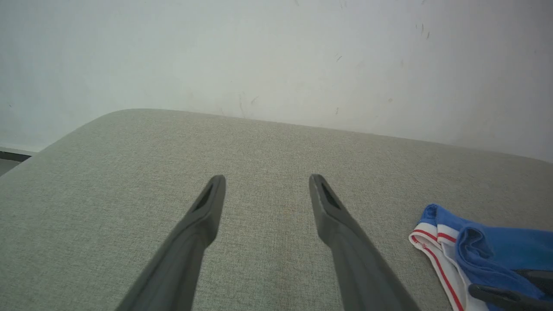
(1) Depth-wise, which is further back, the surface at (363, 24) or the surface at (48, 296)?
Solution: The surface at (363, 24)
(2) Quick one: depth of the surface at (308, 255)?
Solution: Approximately 19.9 centimeters
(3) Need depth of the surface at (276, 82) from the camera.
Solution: Approximately 56.0 centimeters
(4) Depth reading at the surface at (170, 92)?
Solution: Approximately 61.2 centimeters
